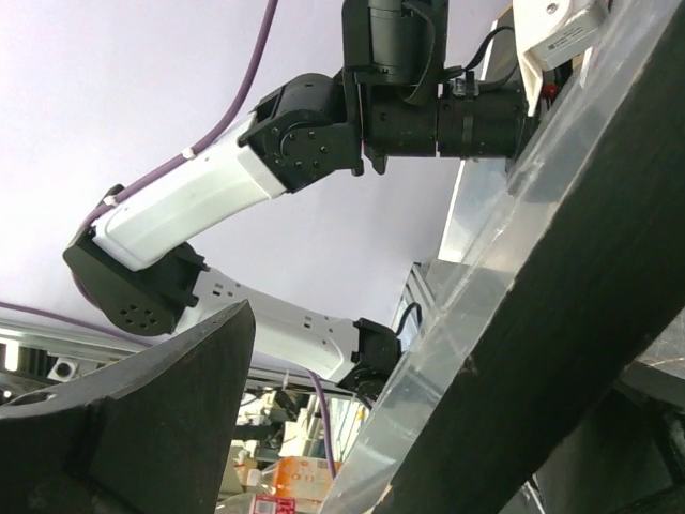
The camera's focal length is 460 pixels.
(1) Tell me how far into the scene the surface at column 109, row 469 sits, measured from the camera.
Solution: approx. 0.073 m
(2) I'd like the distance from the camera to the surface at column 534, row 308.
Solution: approx. 0.066 m
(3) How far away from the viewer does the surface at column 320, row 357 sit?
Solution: approx. 0.532 m
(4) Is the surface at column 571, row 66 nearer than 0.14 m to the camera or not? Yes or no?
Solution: no
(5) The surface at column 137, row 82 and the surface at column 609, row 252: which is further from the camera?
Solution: the surface at column 137, row 82
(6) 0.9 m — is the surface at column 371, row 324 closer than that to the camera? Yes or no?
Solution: yes
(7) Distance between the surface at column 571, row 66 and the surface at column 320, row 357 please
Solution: approx. 0.380 m
